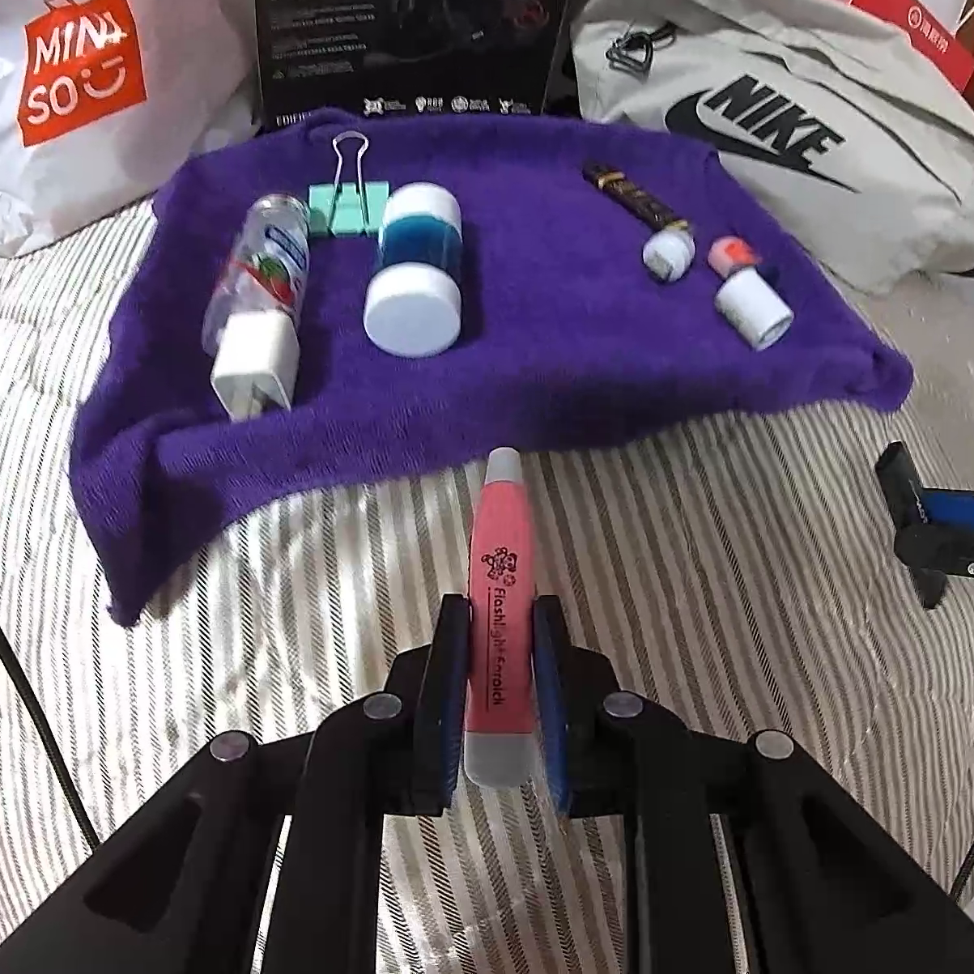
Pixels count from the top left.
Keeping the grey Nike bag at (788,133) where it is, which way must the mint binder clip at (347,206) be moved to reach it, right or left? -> right
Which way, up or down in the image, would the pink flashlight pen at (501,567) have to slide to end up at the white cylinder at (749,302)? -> up
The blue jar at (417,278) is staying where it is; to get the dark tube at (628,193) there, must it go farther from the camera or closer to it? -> closer
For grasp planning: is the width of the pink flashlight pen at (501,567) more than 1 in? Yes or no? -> no
